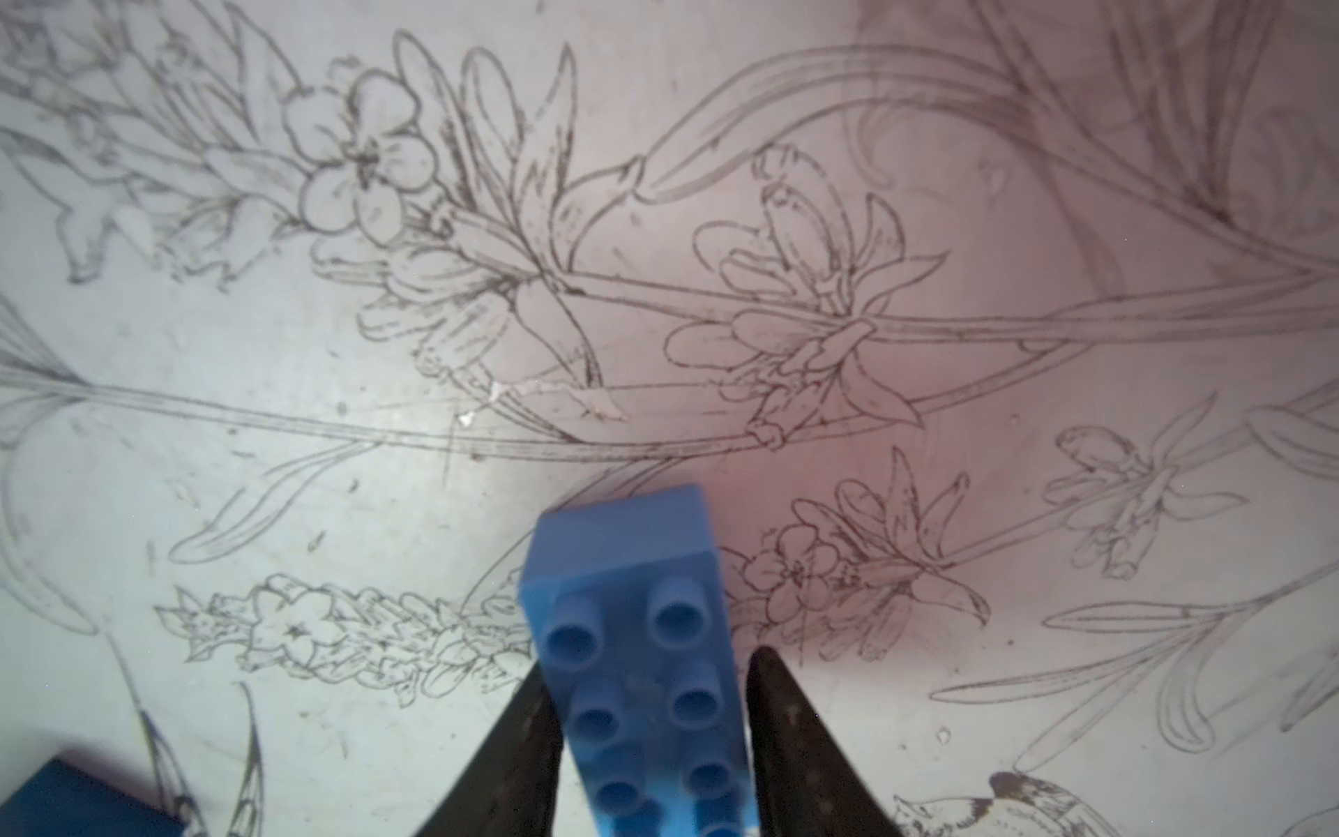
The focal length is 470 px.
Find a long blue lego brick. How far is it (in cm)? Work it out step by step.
Position in the image: (621, 579)
Edge pixels: (548, 687), (733, 658)
Apparent size = √((733 - 548)² + (687 - 658)²) = 187 px
Real size ≈ 3.1 cm
Depth = focal length · real size / apparent size = 470 · 3.1 / 187 = 7.8 cm
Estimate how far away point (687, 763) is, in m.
0.080
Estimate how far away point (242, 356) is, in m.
0.077
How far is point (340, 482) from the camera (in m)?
0.086
